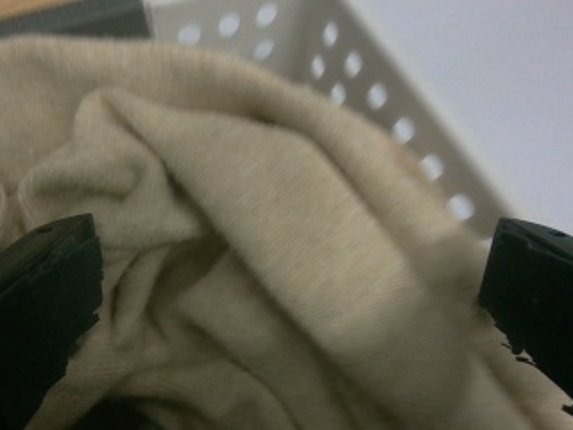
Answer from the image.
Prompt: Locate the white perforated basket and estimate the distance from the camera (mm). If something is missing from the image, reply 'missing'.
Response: (403, 126), 130 mm

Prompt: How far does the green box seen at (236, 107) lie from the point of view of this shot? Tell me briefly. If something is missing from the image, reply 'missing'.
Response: missing

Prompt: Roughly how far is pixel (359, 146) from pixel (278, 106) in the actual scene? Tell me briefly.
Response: I get 24 mm.

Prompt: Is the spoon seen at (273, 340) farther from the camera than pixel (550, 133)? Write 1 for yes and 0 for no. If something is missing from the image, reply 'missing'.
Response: missing

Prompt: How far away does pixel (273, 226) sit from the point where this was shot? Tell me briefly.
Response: It's about 97 mm away.

